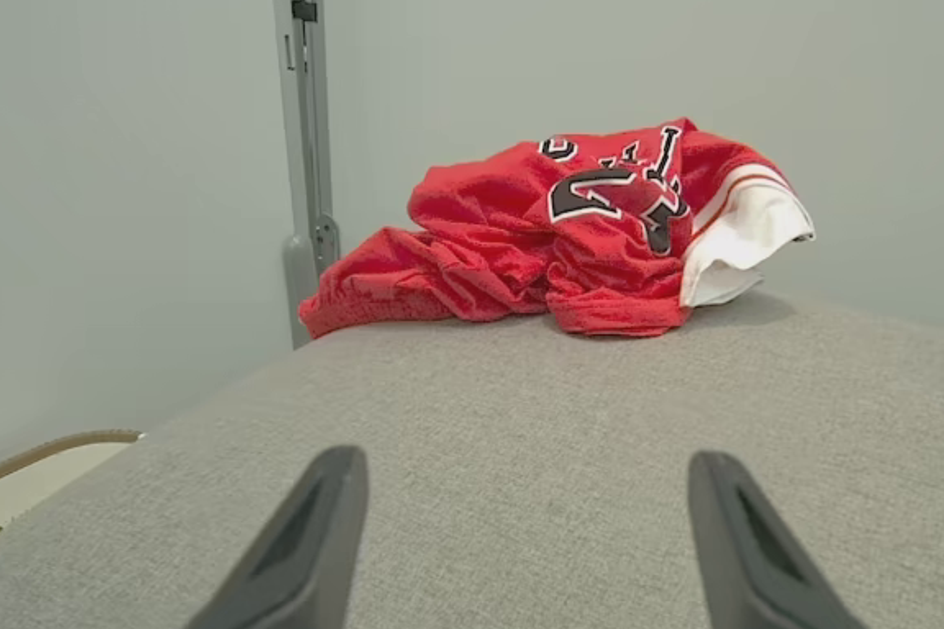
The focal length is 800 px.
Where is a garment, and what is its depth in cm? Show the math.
Position in the image: (608, 230)
Edges: (326, 272), (803, 209)
Apparent span = √((803 − 326)² + (272 − 209)²) = 481 px
Actual span ≈ 29.3 cm
Distance from the camera = focal length × actual span ÷ apparent span = 800 × 29.3 ÷ 481 = 48.7 cm
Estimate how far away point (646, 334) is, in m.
0.462
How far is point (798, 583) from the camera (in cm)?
8.4
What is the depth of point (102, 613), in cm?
29.3
